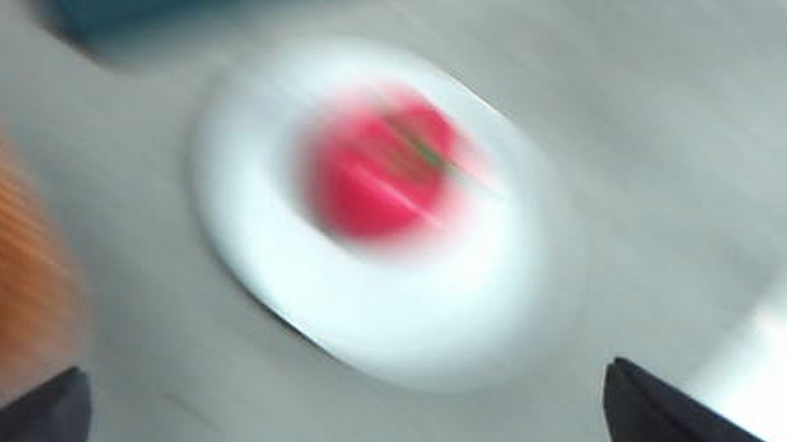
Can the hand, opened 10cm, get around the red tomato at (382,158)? Yep.
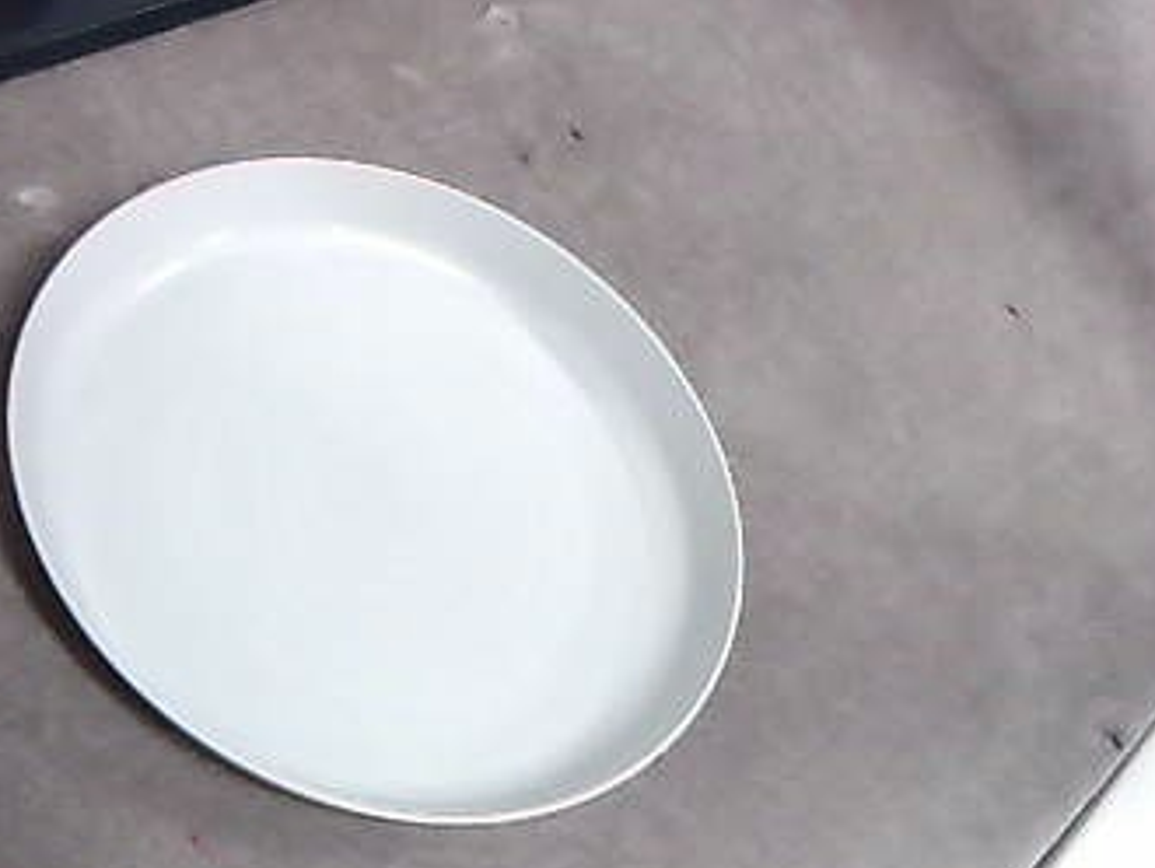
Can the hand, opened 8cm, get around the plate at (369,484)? Nope.
